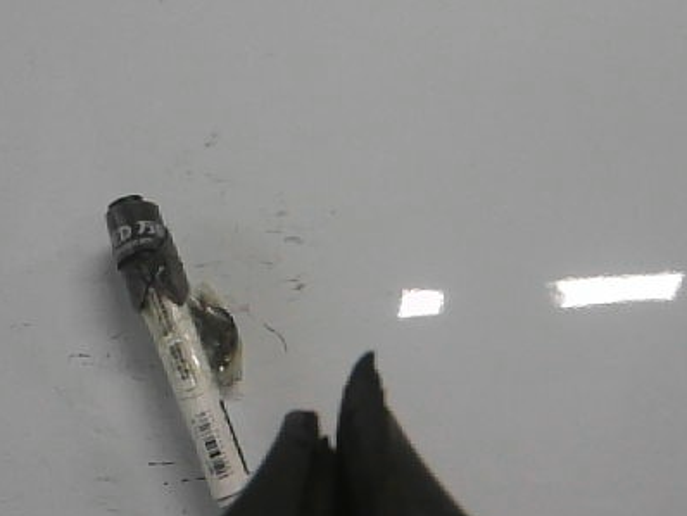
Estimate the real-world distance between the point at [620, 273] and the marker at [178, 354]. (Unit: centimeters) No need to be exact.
The distance is about 17 centimeters.
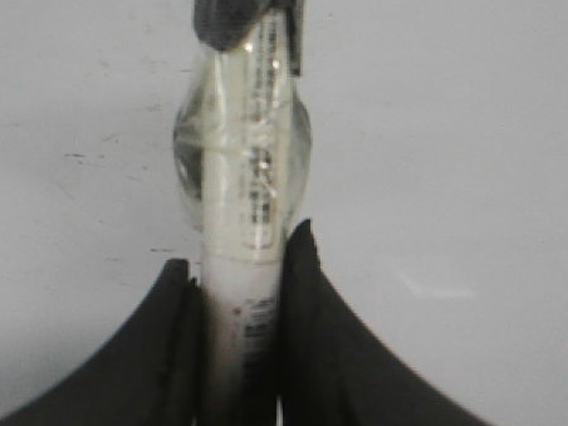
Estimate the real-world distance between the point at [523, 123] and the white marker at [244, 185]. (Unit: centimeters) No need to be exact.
The distance is about 16 centimeters.
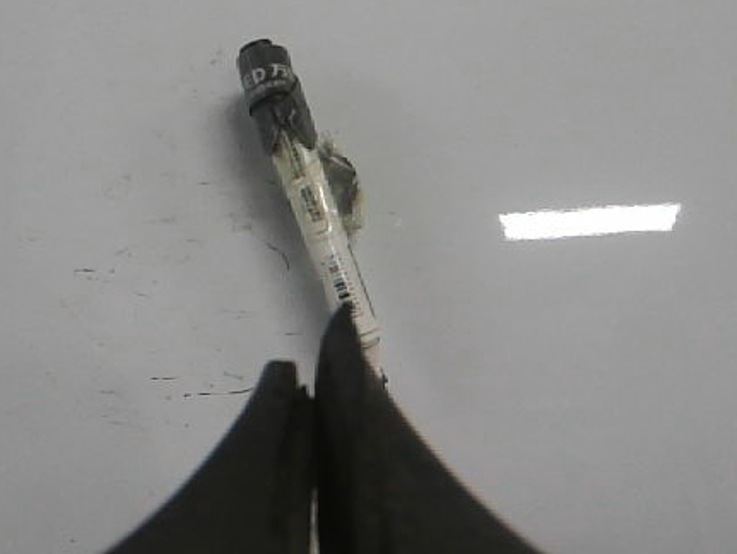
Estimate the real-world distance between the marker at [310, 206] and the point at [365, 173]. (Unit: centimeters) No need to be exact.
The distance is about 4 centimeters.
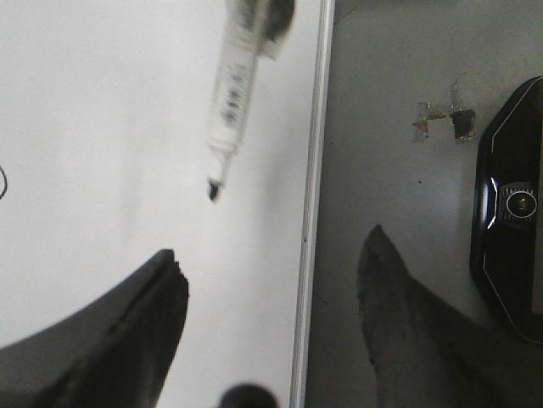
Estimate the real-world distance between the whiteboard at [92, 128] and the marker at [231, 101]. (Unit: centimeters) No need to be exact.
The distance is about 17 centimeters.
